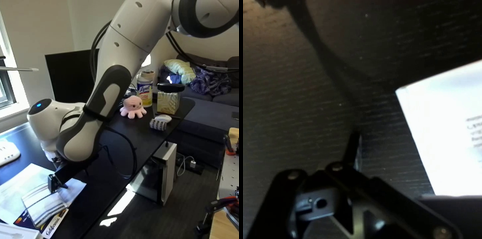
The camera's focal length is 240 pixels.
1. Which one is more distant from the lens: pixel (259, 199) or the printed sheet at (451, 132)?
Of pixel (259, 199) and the printed sheet at (451, 132), the more distant from the viewpoint is pixel (259, 199).
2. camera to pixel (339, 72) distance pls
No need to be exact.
The camera is separated from pixel (339, 72) by 144 mm.
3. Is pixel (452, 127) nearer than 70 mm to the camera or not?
nope
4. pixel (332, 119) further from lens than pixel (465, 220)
yep
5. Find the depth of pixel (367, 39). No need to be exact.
The camera is separated from pixel (367, 39) by 132 mm.
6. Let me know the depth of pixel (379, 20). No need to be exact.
Pixel (379, 20) appears at a camera distance of 127 mm.
